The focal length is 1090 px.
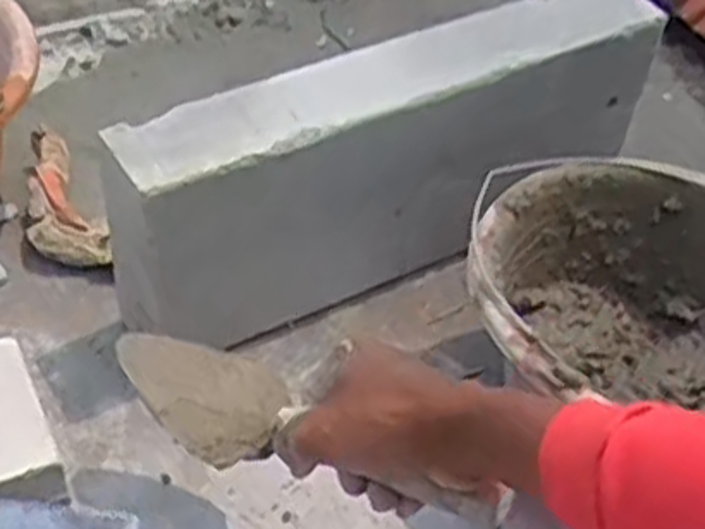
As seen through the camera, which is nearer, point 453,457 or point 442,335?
point 453,457

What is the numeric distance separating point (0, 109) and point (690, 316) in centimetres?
55.8

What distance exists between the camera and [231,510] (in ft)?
2.592

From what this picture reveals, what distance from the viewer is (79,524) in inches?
25.57

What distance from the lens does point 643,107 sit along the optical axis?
115.7 centimetres

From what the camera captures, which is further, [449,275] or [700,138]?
[700,138]

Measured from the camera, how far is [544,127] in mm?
967

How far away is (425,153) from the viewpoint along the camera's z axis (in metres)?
0.895

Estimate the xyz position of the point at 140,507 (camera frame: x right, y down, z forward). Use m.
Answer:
(-0.156, 0.179, 0.789)

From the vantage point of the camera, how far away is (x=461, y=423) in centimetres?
52.2

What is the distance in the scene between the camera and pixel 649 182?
2.733 feet

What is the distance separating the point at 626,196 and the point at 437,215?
0.600ft

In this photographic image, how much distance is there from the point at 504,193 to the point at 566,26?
0.192 meters

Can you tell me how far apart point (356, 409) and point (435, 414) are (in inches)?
2.40

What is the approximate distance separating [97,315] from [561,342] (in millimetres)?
380

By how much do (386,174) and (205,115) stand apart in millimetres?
188

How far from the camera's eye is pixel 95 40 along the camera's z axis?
1.164m

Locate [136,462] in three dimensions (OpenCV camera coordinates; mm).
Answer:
(-163, 150, 813)

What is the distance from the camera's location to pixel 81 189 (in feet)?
3.168

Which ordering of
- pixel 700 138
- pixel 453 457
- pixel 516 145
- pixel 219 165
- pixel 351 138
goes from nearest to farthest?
pixel 453 457 < pixel 219 165 < pixel 351 138 < pixel 516 145 < pixel 700 138

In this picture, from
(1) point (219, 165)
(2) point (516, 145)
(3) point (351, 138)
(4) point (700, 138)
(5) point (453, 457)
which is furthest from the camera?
(4) point (700, 138)

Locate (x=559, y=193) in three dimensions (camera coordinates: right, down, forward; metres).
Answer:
(0.153, -0.052, 0.816)

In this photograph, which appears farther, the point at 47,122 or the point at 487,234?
the point at 47,122
